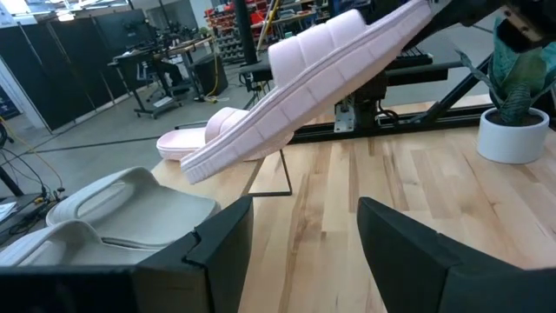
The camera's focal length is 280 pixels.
the move, not forward, that aims the claw at the held slide at (321,78), in centimetres? No need to be exact. Answer: 2 to the right / 4 up
How far forward until the jaws are level with the held slide at (321,78), in centimetres? No need to be exact. Answer: 11
